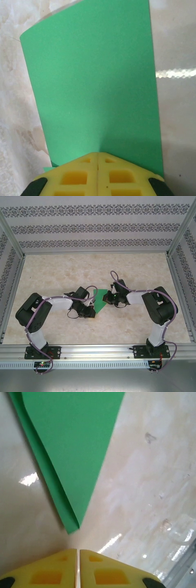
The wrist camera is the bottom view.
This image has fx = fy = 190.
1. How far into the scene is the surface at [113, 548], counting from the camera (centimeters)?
12.9 centimeters.
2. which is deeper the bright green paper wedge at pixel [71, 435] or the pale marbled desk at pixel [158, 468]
The pale marbled desk.
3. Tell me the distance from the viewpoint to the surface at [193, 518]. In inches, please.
9.7 inches.
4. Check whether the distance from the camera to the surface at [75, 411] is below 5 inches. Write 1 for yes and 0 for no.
1
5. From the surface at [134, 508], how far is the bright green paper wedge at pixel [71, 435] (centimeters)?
7.5 centimeters.
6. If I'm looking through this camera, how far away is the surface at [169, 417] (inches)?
4.8 inches.
